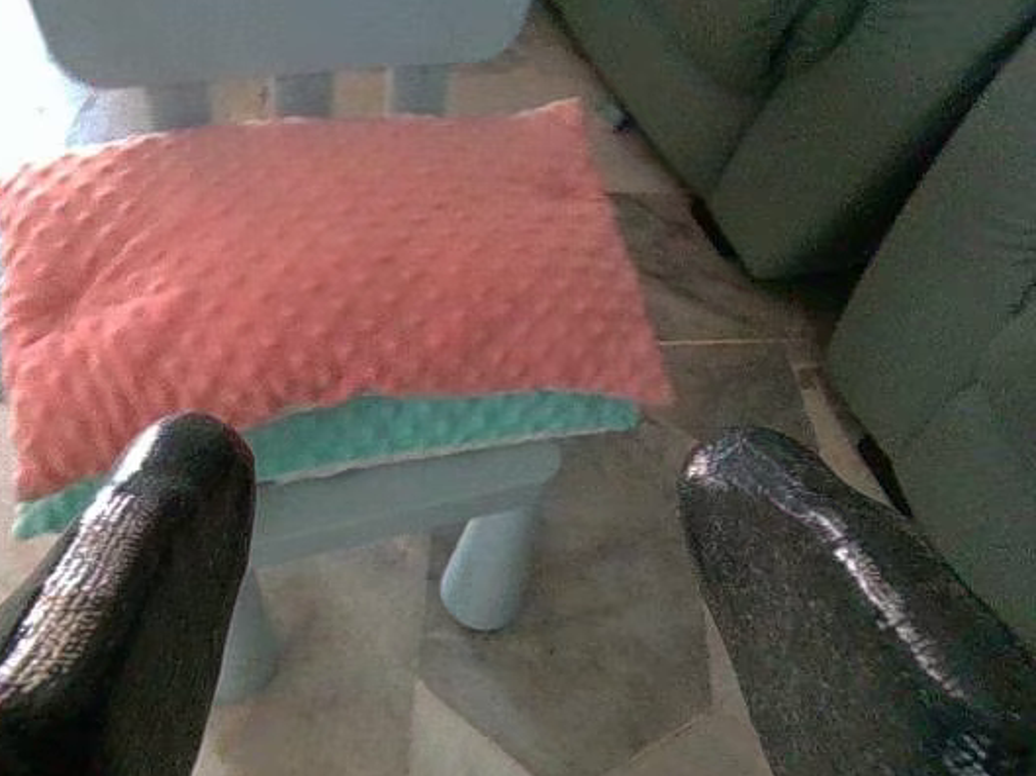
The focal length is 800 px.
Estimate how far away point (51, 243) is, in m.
0.482
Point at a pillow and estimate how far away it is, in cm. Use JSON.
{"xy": [322, 289], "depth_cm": 45.8}
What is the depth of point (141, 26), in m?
0.515
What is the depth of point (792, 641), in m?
0.077
